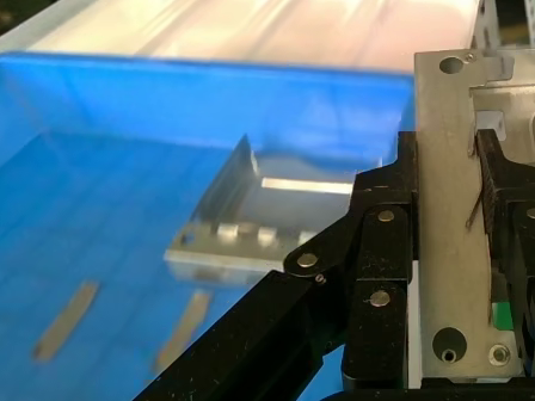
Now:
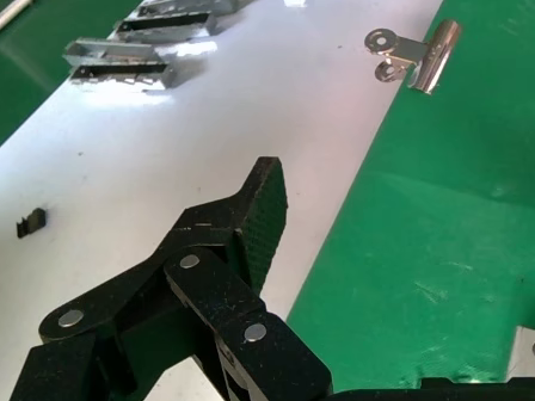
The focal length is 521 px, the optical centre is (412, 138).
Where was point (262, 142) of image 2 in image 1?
out of view
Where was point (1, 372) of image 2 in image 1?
out of view
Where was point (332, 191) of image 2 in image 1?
out of view
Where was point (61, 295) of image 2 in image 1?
out of view
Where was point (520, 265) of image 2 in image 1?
out of view
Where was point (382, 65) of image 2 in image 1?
out of view
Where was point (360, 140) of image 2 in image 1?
out of view
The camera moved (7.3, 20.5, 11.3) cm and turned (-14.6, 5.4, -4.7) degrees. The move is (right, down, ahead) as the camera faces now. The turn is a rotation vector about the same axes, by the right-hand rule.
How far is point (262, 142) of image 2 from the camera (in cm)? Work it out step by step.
Same point in image 1: out of view, so can't triangulate
Estimated depth ≈ 49.8 cm
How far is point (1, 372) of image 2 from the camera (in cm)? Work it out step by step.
Same point in image 1: out of view, so can't triangulate
Estimated depth ≈ 39.4 cm
